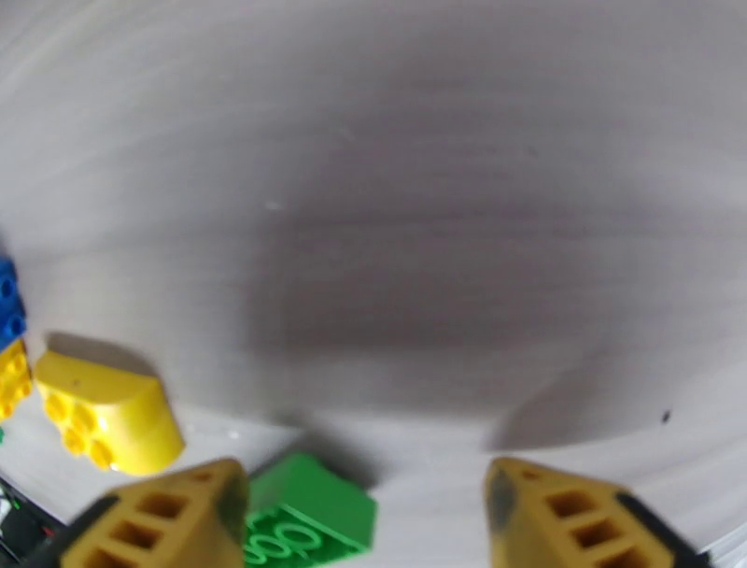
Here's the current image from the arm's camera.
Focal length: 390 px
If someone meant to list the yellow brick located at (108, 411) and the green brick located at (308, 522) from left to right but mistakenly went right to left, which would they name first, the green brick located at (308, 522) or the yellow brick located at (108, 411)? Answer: the green brick
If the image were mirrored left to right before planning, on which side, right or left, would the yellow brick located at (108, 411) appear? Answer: right
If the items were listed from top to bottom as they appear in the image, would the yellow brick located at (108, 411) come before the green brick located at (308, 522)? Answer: yes
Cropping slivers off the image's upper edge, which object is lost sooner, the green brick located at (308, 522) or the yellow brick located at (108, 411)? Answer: the yellow brick
